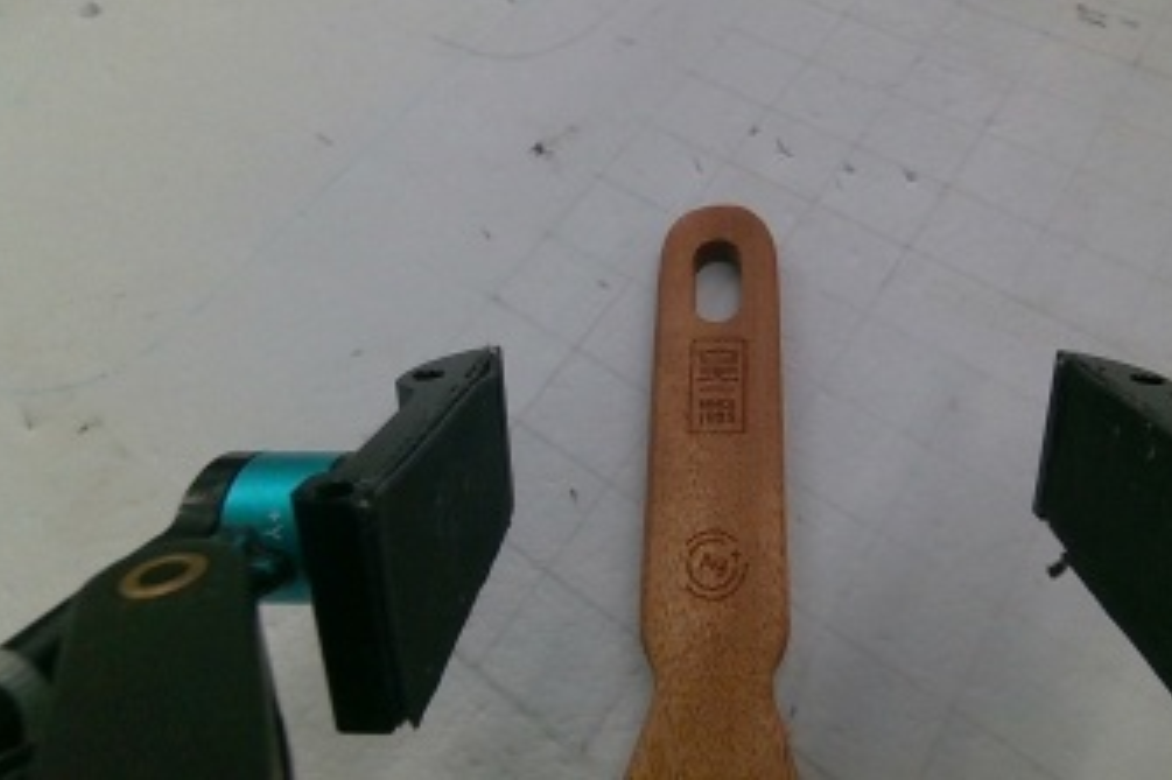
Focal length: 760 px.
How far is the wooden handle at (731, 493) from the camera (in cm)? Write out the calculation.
Actual span ≈ 2.4 cm
Edge pixels: (648, 493), (781, 493)
Apparent span = 781 - 648 = 133 px
Distance from the camera = focal length * actual span / apparent span = 760 * 2.4 / 133 = 13.7 cm
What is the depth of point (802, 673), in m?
0.129
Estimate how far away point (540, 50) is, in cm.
20.3
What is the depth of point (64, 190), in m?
0.190
